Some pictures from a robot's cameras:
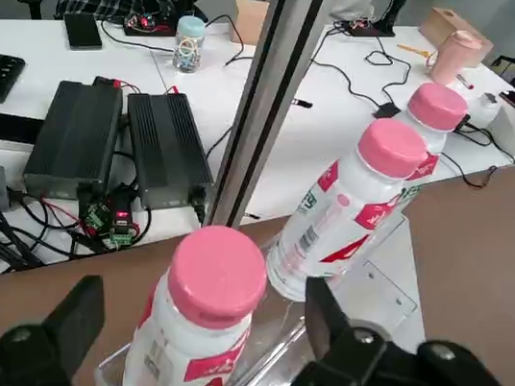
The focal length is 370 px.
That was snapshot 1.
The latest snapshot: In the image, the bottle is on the right.
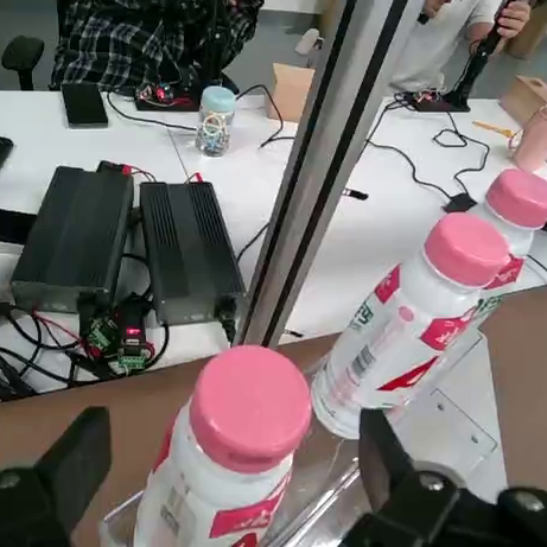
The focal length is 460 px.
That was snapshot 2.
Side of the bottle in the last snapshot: right.
